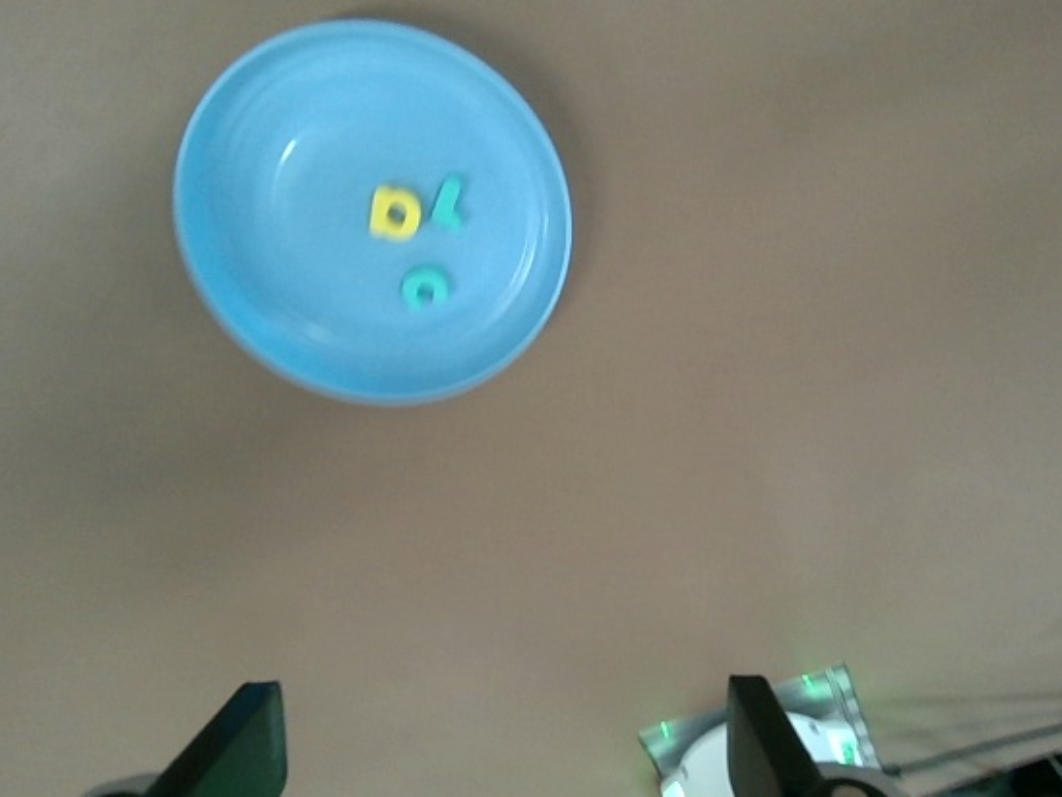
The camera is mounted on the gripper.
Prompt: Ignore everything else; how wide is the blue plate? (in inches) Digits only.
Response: 7.7

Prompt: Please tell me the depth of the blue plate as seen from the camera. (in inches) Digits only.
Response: 15.4

